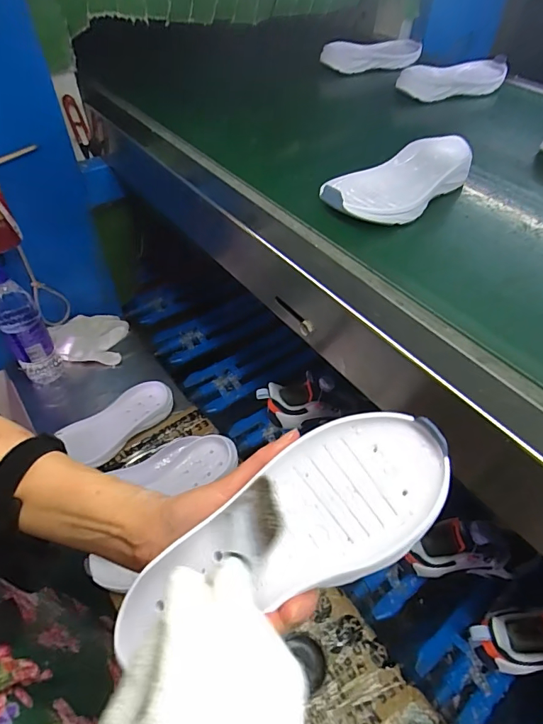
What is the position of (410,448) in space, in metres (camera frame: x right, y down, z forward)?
(0.084, 0.052, 0.263)

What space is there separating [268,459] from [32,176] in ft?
2.096

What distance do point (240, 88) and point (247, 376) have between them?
537 millimetres

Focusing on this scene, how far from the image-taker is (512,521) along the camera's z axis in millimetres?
643

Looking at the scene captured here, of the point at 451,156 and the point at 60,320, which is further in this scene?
the point at 60,320

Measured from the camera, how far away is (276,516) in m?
0.273

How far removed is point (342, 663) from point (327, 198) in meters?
0.527

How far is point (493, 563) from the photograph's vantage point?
0.582 metres

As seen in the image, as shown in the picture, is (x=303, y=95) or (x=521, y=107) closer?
(x=521, y=107)

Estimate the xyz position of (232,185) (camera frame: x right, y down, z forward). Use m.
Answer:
(-0.046, -0.204, 0.506)

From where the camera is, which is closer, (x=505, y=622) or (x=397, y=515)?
(x=397, y=515)

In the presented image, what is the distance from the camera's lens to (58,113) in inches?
25.06

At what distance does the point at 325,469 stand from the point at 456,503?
1.648ft

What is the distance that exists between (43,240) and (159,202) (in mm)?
244

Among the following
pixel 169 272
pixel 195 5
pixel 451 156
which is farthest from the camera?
pixel 169 272

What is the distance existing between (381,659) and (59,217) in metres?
0.803

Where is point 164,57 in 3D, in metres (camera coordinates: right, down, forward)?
(-0.173, -0.491, 0.702)

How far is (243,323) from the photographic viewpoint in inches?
36.62

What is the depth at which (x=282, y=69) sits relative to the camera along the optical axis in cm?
82.5

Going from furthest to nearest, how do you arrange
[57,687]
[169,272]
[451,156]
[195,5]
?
[169,272] > [195,5] > [451,156] > [57,687]

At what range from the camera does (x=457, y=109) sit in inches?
28.36

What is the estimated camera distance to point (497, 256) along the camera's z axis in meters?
0.429

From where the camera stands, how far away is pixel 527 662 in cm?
50.1
